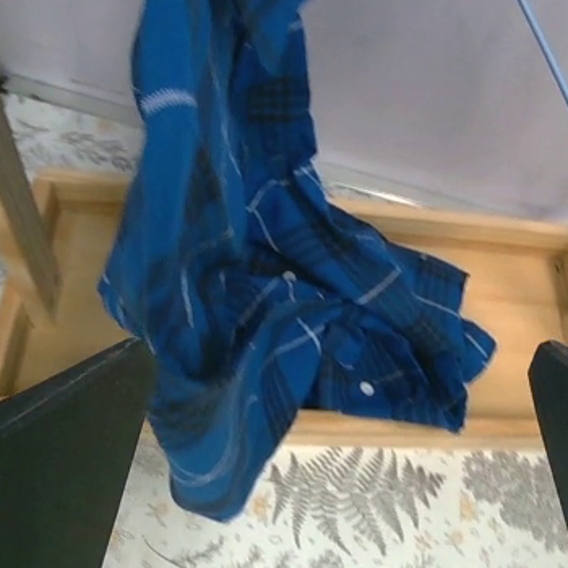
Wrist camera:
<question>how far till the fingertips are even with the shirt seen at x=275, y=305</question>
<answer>6.8 inches along the approach axis.</answer>
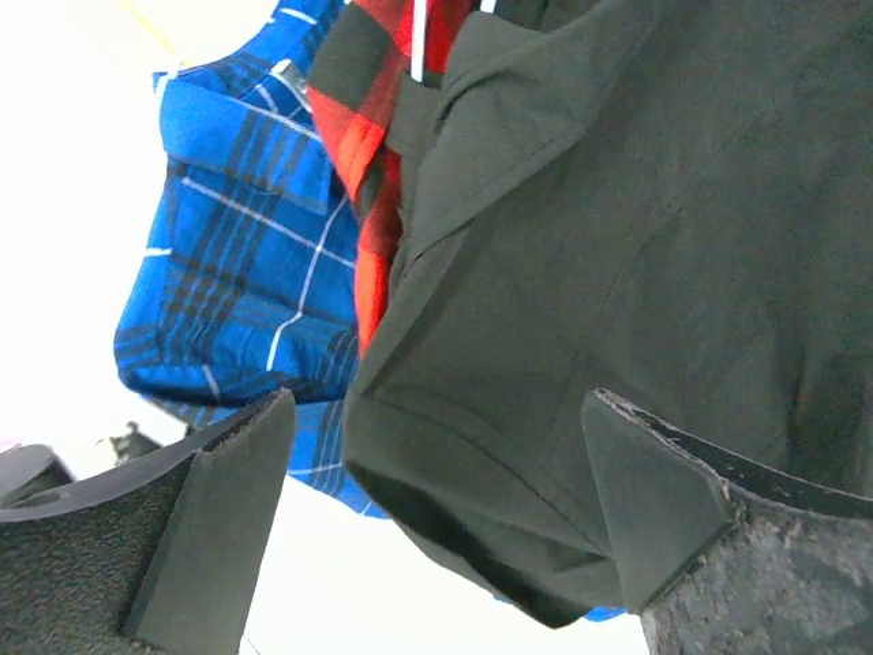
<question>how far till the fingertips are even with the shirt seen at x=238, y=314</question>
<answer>6.0 inches along the approach axis.</answer>
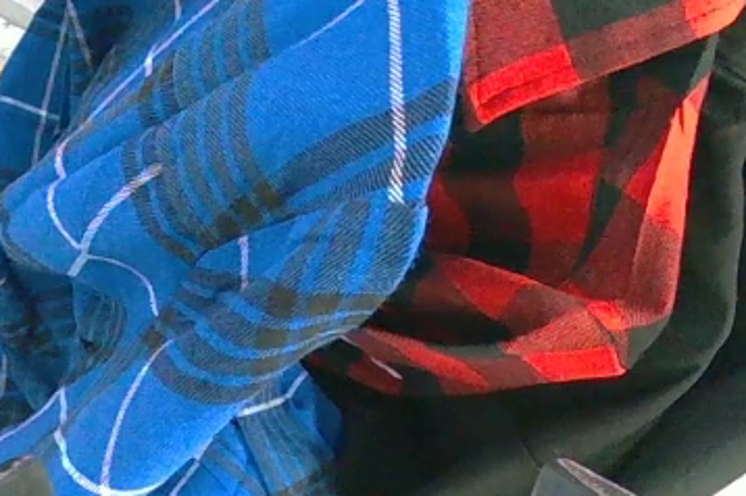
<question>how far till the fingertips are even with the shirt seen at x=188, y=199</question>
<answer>3.6 inches along the approach axis.</answer>
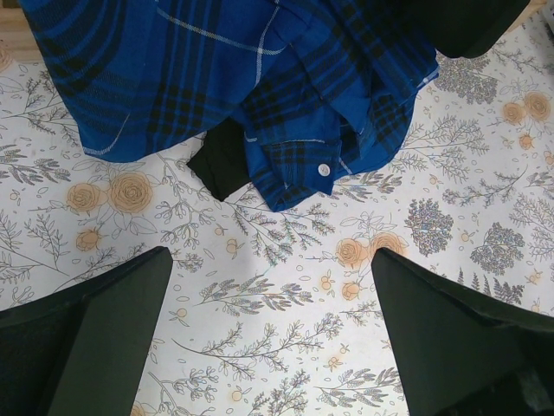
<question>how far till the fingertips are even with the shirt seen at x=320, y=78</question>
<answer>5.7 inches along the approach axis.</answer>
